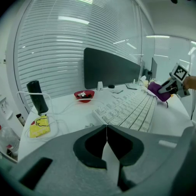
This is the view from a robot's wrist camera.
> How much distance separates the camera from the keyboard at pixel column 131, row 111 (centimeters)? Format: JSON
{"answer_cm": 14}
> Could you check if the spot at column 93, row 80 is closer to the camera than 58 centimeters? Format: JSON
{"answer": true}
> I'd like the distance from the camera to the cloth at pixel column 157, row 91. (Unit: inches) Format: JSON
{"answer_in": 9}
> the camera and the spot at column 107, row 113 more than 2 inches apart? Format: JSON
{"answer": true}
